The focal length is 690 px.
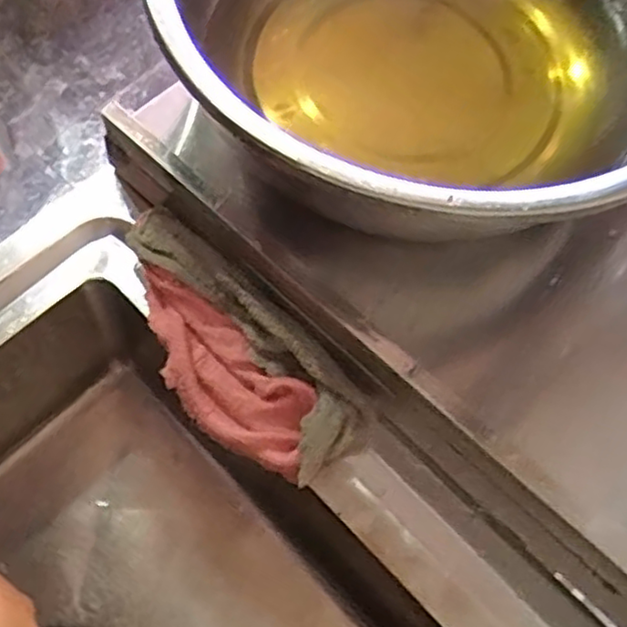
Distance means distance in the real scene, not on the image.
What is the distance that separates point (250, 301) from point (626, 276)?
14.64 inches

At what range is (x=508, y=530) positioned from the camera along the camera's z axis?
0.491 metres

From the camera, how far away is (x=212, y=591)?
618 mm

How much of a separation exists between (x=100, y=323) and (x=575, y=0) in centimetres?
45.0

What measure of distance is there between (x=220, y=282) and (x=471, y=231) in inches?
6.94

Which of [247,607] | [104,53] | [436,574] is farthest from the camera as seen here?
[104,53]

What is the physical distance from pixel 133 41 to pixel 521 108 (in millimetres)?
1222

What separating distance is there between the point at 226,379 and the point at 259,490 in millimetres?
184

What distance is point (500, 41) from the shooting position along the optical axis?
0.563 m

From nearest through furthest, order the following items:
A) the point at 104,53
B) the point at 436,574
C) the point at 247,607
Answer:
1. the point at 436,574
2. the point at 247,607
3. the point at 104,53

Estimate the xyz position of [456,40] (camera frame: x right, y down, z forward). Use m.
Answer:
(0.109, -0.218, 0.573)

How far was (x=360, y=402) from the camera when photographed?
0.481 metres

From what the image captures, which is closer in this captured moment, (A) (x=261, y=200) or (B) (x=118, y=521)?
(A) (x=261, y=200)

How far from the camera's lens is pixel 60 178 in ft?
4.600

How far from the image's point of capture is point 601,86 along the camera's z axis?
0.495 meters

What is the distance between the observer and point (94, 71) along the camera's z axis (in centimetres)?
152.7

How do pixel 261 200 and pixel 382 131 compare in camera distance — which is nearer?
pixel 261 200

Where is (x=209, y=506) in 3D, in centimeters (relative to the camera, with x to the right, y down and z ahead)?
(-10.2, 18.3, 64.9)

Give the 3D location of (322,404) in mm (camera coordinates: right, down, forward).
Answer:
(3, 62, 477)

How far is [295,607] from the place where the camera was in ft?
2.022

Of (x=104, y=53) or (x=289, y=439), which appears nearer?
(x=289, y=439)

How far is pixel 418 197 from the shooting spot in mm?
383

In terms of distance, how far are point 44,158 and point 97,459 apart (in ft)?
3.166
